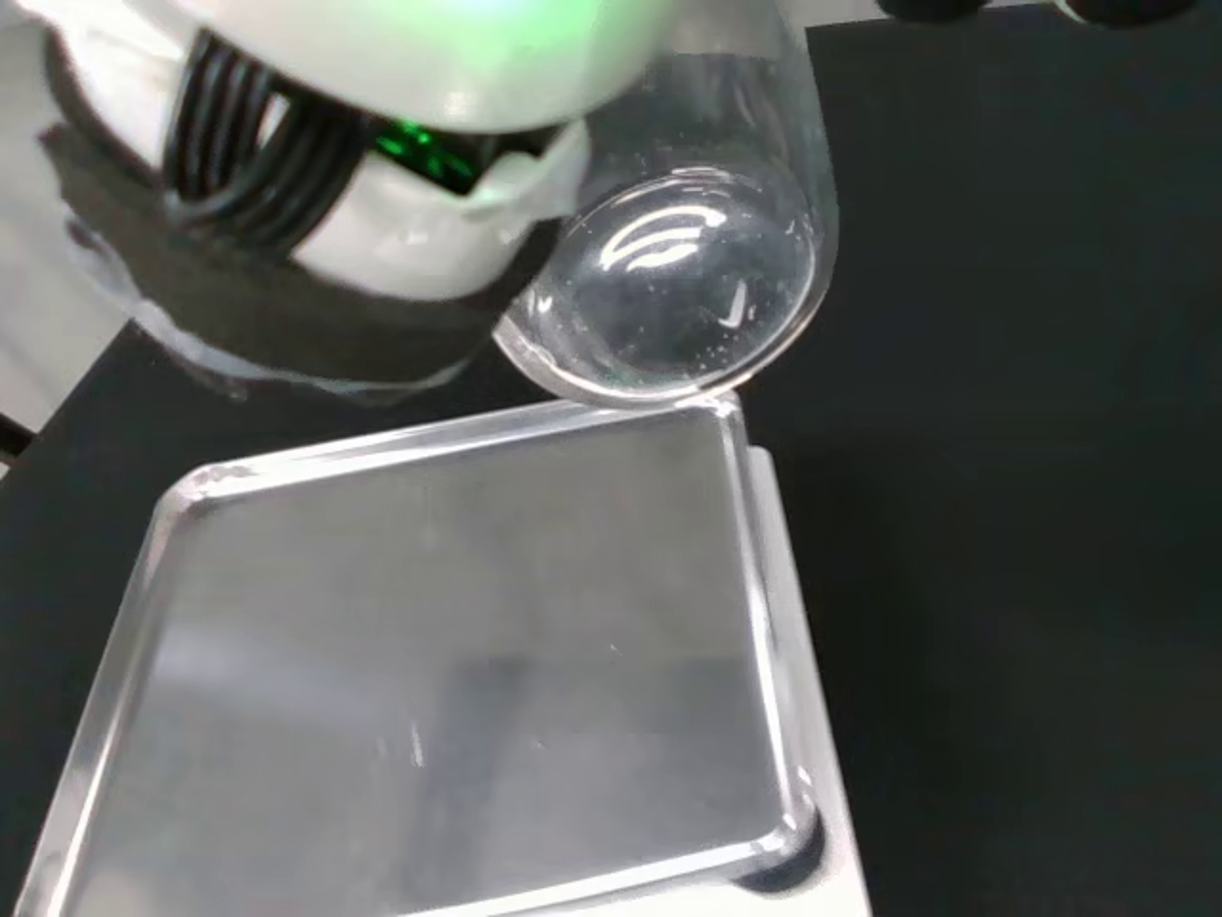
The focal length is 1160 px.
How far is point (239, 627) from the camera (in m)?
0.336
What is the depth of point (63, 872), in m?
0.284
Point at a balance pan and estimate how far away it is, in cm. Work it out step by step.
Position in the image: (461, 669)
Edges: (83, 719), (787, 622)
Size in pixels = sqrt((787 - 83)^2 + (719 - 622)^2) = 711 px
True size: about 19.3 cm
Depth = focal length * true size / size in pixels = 1160 * 19.3 / 711 = 31.5 cm
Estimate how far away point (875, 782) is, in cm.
33.5
